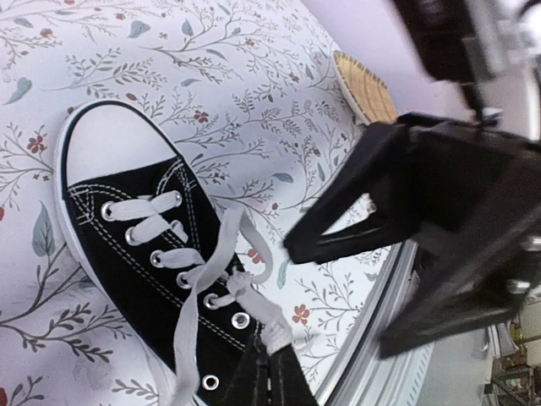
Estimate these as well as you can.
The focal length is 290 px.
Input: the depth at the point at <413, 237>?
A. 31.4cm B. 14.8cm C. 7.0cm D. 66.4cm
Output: B.
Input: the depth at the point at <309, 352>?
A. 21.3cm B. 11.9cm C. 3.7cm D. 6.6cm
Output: A.
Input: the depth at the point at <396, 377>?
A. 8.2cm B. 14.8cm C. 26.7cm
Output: C.
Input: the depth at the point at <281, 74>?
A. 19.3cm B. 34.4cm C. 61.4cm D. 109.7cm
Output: B.
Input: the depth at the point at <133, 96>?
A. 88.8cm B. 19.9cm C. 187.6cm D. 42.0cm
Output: B.
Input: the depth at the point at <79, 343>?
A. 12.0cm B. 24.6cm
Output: A.
